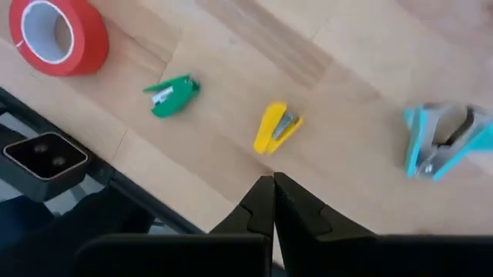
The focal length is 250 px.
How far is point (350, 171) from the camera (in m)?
0.19
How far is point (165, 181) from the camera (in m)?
0.23
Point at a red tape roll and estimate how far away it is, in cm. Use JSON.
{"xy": [56, 35], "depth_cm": 19.9}
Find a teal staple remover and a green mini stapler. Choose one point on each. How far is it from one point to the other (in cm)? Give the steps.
Teal staple remover: at (445, 140), depth ≈ 17.2 cm
Green mini stapler: at (172, 95), depth ≈ 18.7 cm
Difference across the image ≈ 19.7 cm
Depth difference = 18.7 − 17.2 = 1.5 cm
Distance = √(difference across the image² + depth difference²) = √(19.7² + 1.5²) = 19.8 cm
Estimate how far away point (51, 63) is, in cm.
18.7
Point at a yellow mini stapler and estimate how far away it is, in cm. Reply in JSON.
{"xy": [278, 126], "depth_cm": 17.8}
